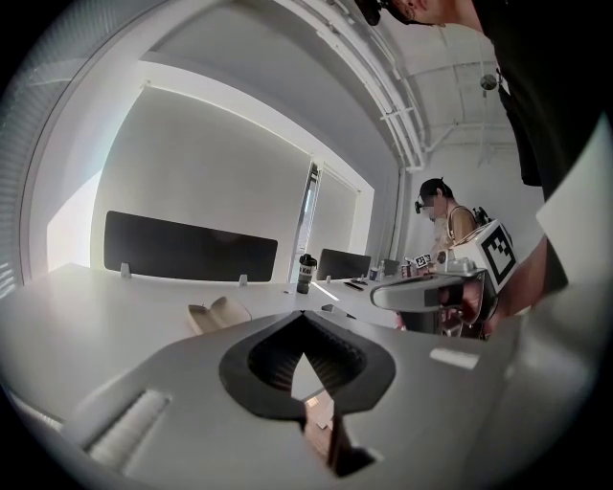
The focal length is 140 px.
How long would a straight line from point (383, 224) to point (311, 154) be?
Options: 2271 mm | 3346 mm | 1542 mm | 1046 mm
-> 1542 mm
How long would a straight line from point (365, 225) to point (183, 194) be?
Options: 1743 mm | 993 mm
-> 1743 mm
How long would a straight line from point (260, 214) to point (398, 162) be?
Options: 1401 mm | 3082 mm | 637 mm
-> 3082 mm
